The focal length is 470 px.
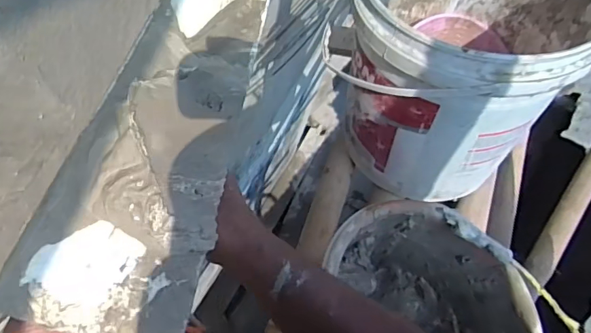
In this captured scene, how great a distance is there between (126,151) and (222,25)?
146 millimetres

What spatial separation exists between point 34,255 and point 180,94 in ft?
0.434

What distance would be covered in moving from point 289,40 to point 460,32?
0.641 m

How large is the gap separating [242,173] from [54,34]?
197.2cm

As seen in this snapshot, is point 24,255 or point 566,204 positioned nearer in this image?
point 24,255

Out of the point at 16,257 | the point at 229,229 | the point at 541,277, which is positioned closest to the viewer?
the point at 16,257

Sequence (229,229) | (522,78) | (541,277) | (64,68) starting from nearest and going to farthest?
(229,229), (522,78), (64,68), (541,277)

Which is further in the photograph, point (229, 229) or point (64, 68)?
point (64, 68)

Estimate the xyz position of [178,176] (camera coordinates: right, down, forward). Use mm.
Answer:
(-73, 5, 283)

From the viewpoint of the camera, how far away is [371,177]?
88.1 centimetres

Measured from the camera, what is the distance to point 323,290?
38.7cm

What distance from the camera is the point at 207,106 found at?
315 millimetres

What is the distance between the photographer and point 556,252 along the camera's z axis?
898 mm

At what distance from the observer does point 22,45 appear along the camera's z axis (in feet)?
1.778

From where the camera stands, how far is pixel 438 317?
747 millimetres

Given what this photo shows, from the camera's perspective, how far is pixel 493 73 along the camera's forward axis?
1.818 feet

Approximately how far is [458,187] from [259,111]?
1416 millimetres

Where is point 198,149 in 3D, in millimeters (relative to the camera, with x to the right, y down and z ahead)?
(-64, -12, 298)

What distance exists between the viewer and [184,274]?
0.274m

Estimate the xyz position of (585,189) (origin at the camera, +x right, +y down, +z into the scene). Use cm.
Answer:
(51.9, 3.4, 95.8)

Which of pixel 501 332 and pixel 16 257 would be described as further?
pixel 501 332

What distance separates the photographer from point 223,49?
0.351 metres

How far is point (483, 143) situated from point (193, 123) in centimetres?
51.5
